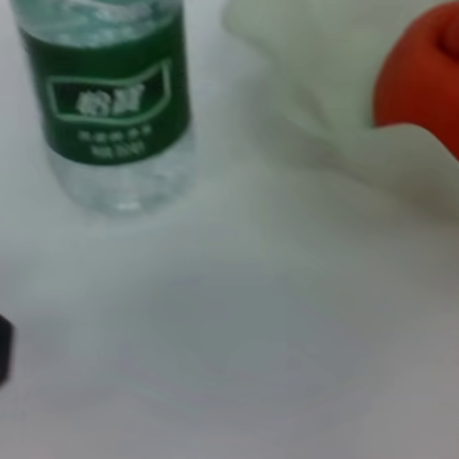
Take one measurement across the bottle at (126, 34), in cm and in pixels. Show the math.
Actual span ≈ 5.5 cm
Endpoints: (23, 42), (184, 31)
Apparent span = sqrt((184 - 23)^2 + (42 - 31)^2) = 161 px
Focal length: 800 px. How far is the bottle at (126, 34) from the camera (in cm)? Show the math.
Distance = focal length * actual span / apparent span = 800 * 5.5 / 161 = 27.3 cm
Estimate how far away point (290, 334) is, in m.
0.272
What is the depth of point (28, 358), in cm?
26.9
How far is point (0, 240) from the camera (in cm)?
31.0
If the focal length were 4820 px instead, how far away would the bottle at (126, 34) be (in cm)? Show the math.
Distance = focal length * actual span / apparent span = 4820 * 5.5 / 161 = 164.7 cm
